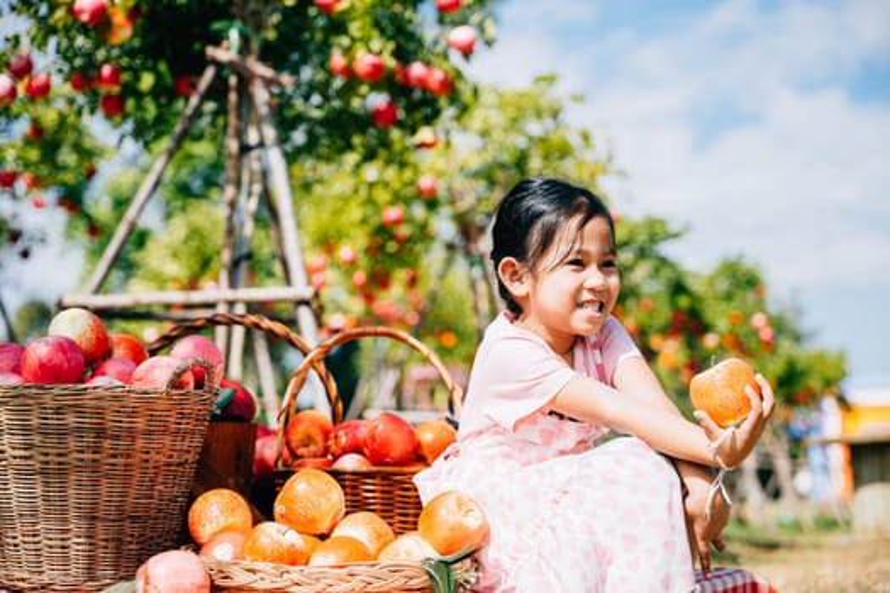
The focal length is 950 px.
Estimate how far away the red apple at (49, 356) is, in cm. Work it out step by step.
Endpoints: (21, 360), (85, 360)
True span ≈ 14.4 cm
Span in the image = 85 - 21 = 64 px
Distance = focal length · true span / span in the image = 950 · 14.4 / 64 = 213.8 cm
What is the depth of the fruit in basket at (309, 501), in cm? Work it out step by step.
Endpoints: (273, 506), (346, 506)
True span ≈ 17.5 cm
Span in the image = 346 - 273 = 73 px
Distance = focal length · true span / span in the image = 950 · 17.5 / 73 = 227.7 cm
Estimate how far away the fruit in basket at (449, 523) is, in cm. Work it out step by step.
Endpoints: (417, 524), (488, 524)
True span ≈ 15.0 cm
Span in the image = 488 - 417 = 71 px
Distance = focal length · true span / span in the image = 950 · 15.0 / 71 = 200.7 cm
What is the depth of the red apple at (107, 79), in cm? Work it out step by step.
Endpoints: (107, 62), (107, 92)
True span ≈ 14.2 cm
Span in the image = 92 - 62 = 30 px
Distance = focal length · true span / span in the image = 950 · 14.2 / 30 = 449.7 cm
